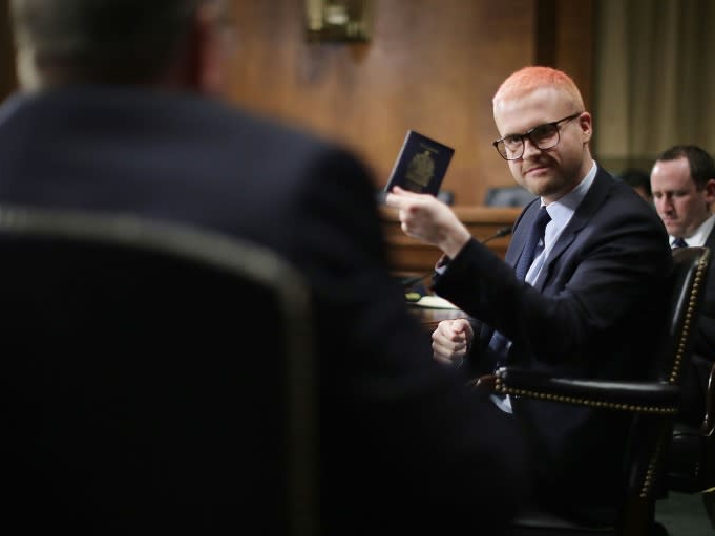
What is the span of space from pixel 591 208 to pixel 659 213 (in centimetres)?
171

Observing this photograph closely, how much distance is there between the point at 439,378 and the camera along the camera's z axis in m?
0.76

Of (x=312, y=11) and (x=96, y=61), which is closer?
(x=96, y=61)

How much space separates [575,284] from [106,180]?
4.71ft

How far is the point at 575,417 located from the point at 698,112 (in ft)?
20.0

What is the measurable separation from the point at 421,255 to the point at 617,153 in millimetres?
2924

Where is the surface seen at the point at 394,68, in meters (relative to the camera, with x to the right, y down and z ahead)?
(0.29, -1.56, 7.76)

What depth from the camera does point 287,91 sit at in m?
7.95

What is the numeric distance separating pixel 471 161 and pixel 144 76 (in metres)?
7.03

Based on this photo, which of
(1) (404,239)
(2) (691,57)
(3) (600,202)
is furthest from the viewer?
(2) (691,57)

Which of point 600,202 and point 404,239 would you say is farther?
point 404,239

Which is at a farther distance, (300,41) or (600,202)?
(300,41)

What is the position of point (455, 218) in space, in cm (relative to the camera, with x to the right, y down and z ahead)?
(18, -9, 180)

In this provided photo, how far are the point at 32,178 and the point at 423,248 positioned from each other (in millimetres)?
4529

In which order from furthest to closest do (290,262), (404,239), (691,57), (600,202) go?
(691,57) → (404,239) → (600,202) → (290,262)

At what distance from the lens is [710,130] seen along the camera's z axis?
24.4ft

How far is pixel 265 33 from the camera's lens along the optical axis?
7.93 meters

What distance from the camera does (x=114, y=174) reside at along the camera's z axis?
27.6 inches

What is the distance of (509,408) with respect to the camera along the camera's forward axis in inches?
83.9

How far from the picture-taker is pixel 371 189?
0.75 metres

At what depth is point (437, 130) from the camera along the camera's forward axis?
25.3 feet

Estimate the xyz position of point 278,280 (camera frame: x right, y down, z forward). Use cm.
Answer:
(-5, 1, 67)

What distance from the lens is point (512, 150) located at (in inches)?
86.6
